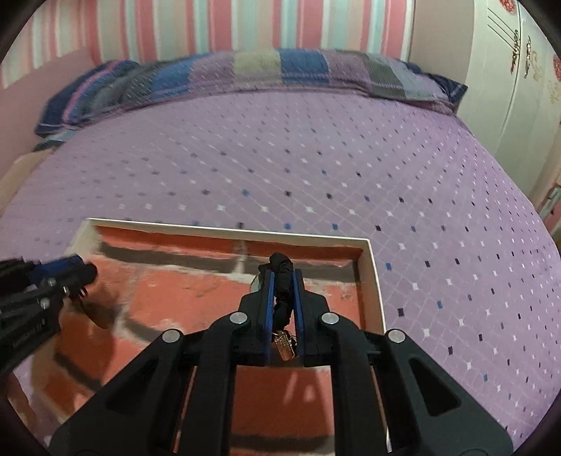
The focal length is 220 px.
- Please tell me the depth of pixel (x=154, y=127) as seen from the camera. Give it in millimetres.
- about 465 millimetres
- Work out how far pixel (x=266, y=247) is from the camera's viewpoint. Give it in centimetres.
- about 20.4 centimetres
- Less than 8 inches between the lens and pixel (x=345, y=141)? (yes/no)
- no
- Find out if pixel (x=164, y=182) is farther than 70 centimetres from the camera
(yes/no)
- no
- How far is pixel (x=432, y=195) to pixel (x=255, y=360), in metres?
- about 0.344 metres
